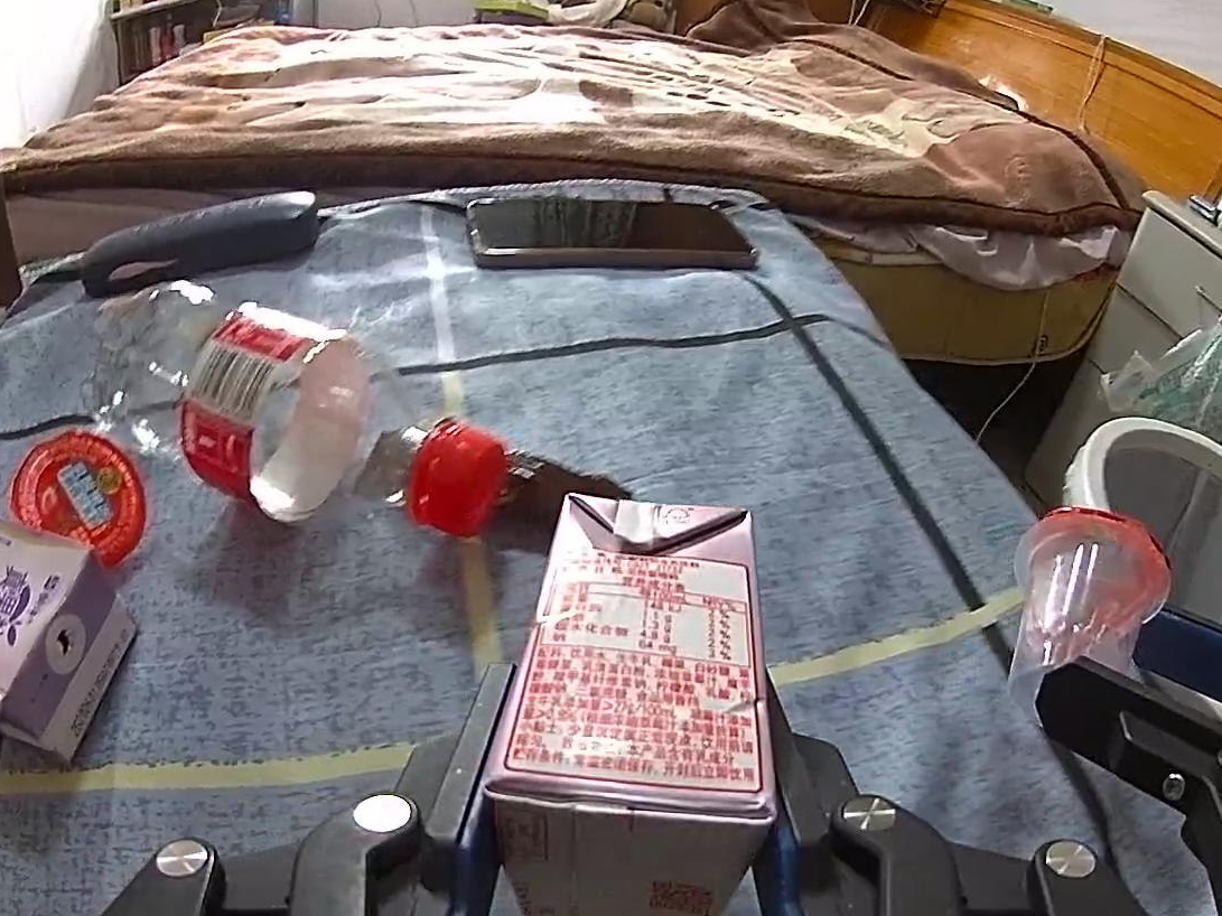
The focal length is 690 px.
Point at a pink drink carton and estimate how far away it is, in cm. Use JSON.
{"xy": [643, 662], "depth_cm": 9.6}
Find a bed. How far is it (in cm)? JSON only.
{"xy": [632, 102], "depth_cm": 91.2}
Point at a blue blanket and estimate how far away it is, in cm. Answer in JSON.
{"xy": [240, 809], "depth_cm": 13.5}
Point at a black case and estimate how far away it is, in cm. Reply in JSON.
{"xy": [195, 243], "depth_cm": 30.2}
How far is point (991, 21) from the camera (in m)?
1.28
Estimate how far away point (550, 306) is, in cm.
30.2
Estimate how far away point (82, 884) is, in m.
0.11
